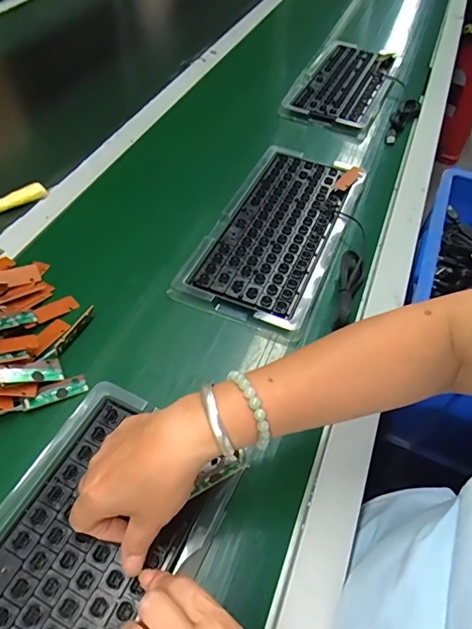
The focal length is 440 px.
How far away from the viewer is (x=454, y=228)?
2.273 ft

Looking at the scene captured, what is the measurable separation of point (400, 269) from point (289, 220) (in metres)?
0.15

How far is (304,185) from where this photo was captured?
630 mm

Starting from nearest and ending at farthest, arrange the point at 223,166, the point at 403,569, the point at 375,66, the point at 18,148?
the point at 403,569 < the point at 375,66 < the point at 223,166 < the point at 18,148

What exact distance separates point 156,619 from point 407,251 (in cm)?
47.7

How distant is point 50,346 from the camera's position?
0.44 meters

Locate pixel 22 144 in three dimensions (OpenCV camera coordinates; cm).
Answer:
(-89.7, -71.3, 184.4)

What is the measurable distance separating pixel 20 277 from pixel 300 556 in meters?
0.40

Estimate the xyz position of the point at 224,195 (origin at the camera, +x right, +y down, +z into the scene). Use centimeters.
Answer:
(-3.3, -35.3, 130.0)

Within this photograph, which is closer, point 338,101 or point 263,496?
point 263,496

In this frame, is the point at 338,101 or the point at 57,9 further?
the point at 57,9

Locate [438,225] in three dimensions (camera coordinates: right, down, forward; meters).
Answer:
(0.302, -0.132, 0.654)

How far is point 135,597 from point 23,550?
3.66 inches

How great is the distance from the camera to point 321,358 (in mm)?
308

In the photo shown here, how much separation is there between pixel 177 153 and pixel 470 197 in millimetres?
836

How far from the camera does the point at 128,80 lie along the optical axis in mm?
1739

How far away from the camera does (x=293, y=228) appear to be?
57.1 cm

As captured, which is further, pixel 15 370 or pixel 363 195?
pixel 363 195

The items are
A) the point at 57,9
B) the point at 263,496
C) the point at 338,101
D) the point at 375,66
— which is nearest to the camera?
the point at 263,496

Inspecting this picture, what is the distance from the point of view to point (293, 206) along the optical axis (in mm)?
599

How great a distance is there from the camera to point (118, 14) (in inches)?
59.27

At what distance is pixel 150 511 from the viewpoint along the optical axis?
0.29m

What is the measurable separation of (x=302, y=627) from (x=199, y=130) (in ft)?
3.87
